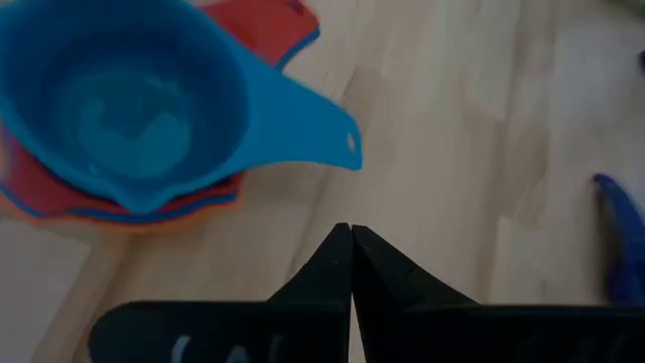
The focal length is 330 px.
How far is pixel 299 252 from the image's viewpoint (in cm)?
18.3

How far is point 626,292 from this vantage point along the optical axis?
0.249 metres

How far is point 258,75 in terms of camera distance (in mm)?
124

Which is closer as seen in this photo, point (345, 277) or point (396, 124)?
point (345, 277)

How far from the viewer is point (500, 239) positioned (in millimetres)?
237

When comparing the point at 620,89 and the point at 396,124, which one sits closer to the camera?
the point at 396,124

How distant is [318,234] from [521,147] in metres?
0.193

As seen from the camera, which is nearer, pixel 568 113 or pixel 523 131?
pixel 523 131

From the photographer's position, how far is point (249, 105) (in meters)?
0.121

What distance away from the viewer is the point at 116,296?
14.8cm

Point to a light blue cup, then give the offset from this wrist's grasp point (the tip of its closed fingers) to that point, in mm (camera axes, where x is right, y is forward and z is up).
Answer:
(131,96), offset (-83, 13, 53)

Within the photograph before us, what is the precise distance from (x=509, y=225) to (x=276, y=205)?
6.95 inches

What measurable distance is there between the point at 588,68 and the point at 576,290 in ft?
0.751

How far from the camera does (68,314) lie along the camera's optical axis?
5.55 inches

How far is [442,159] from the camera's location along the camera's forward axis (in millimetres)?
235

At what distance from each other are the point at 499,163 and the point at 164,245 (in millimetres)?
240

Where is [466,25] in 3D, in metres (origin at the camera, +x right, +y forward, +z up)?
(0.122, 0.278, 0.137)

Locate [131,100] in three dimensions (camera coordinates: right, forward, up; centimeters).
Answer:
(-7.3, 12.3, 3.2)
